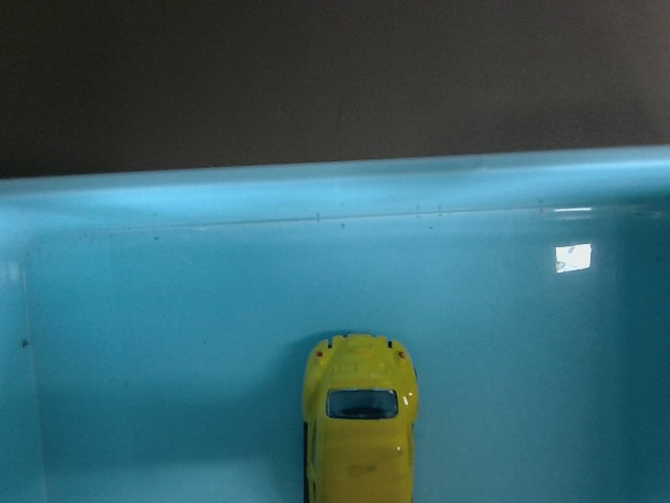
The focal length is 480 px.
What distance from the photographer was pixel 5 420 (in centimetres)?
19.8

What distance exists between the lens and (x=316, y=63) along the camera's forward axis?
0.205 meters

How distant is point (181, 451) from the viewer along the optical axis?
21.2 cm

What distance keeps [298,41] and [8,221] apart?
13.8cm

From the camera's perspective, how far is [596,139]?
20.7 cm

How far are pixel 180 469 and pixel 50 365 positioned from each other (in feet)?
0.238

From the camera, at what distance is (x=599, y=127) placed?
0.207 m

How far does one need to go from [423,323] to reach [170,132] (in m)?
0.136

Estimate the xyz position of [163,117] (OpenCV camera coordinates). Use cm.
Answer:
(-7.3, -5.6, 20.6)

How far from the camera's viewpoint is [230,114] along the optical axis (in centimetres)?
20.6

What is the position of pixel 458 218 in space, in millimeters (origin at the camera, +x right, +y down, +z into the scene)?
(52, -13, 207)

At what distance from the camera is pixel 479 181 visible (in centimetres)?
17.3

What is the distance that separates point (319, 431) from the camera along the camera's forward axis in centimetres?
17.4

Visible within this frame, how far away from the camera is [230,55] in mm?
205

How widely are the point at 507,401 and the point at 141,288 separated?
0.546 ft

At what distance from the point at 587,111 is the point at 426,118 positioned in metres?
0.069

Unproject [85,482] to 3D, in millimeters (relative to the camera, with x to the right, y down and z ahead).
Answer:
(-110, 102, 212)

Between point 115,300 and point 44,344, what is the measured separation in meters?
0.037
